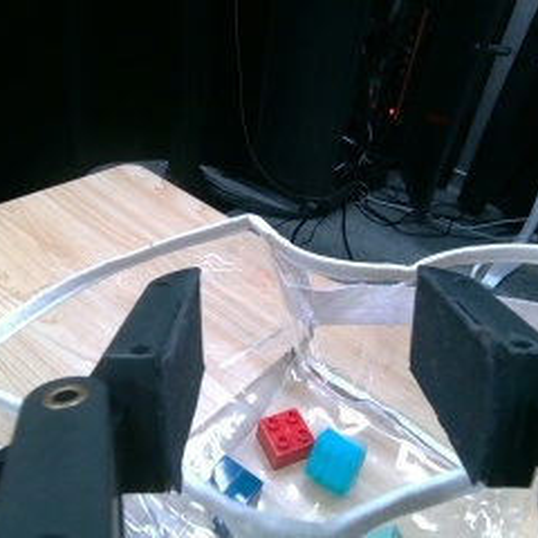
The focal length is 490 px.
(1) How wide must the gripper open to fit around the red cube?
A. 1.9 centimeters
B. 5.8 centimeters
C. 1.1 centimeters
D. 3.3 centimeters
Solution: D. 3.3 centimeters
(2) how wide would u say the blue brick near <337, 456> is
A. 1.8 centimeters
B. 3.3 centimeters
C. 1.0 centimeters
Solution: B. 3.3 centimeters
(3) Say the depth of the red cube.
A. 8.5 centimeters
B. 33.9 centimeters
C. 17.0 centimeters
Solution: B. 33.9 centimeters
